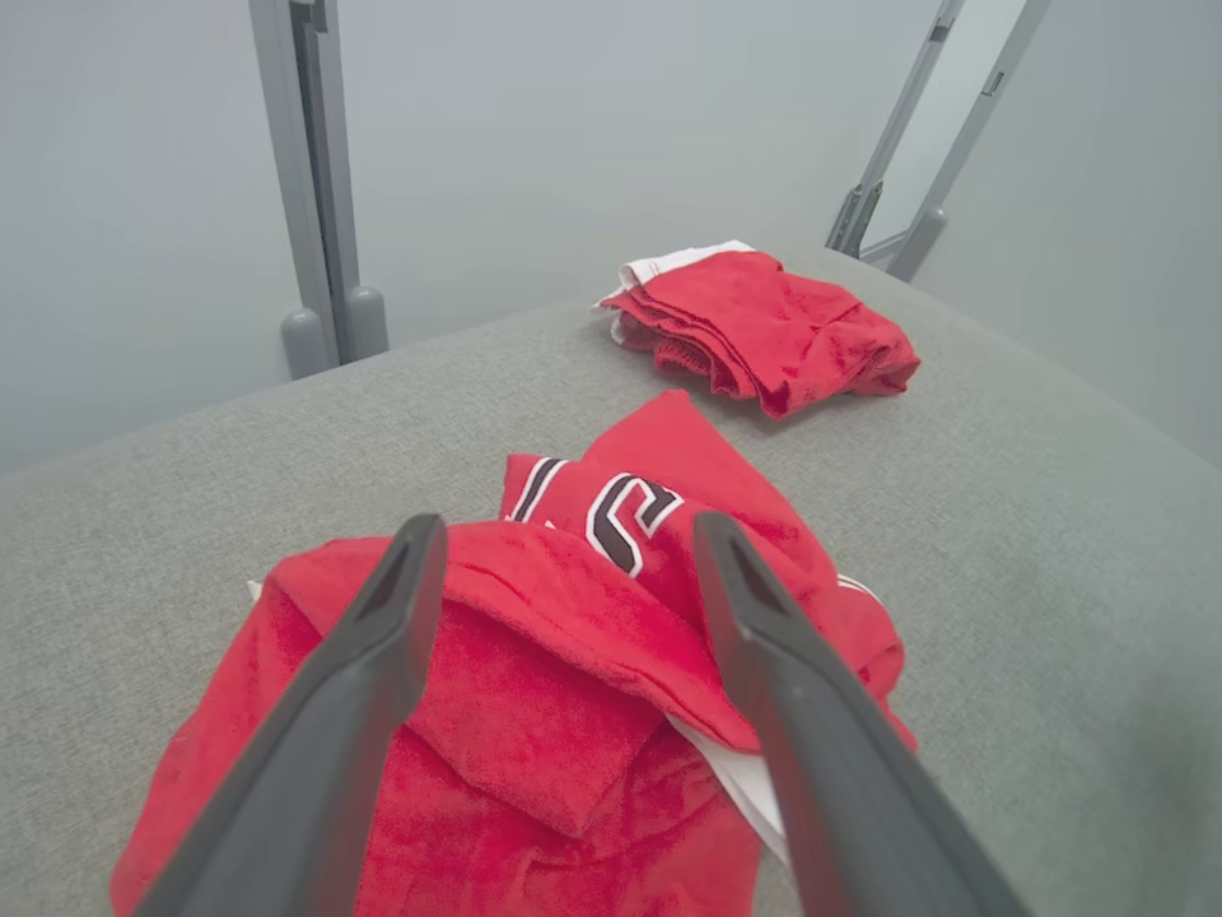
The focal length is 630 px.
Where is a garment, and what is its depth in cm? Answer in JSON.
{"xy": [740, 322], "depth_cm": 35.5}
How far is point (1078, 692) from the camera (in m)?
0.27
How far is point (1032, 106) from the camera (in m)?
0.89
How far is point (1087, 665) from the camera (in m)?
0.28
